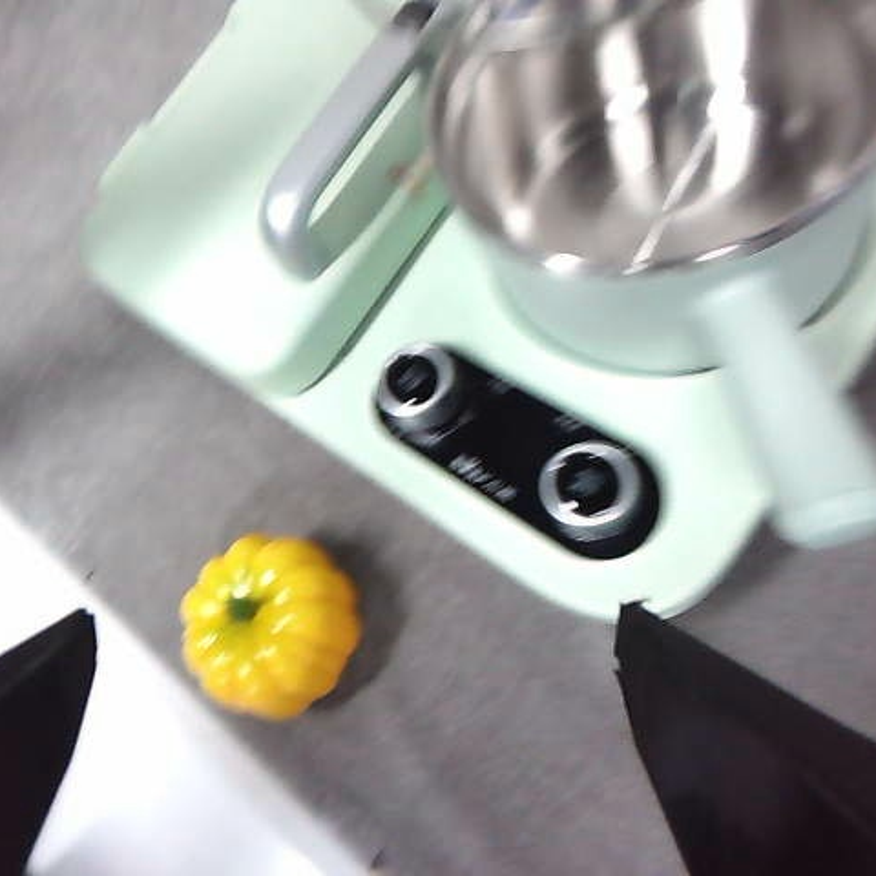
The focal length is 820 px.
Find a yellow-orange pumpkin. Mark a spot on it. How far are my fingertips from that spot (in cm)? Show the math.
Where the fingertips would meet: pixel (362, 633), depth ≈ 12.3 cm
Yellow-orange pumpkin: pixel (271, 623), depth ≈ 35.7 cm
Ahead = object depth - fingertip depth = 35.7 - 12.3 = 23.4 cm
Right of the fingertips ≈ -3.8 cm
Down from the fingertips ≈ 5.2 cm
Distance = √(ahead² + right² + down²) = √(23.4² + (-3.8)² + 5.2²) = 24.3 cm
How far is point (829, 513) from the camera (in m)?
0.232
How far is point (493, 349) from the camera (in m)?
0.361
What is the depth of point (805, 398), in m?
0.248
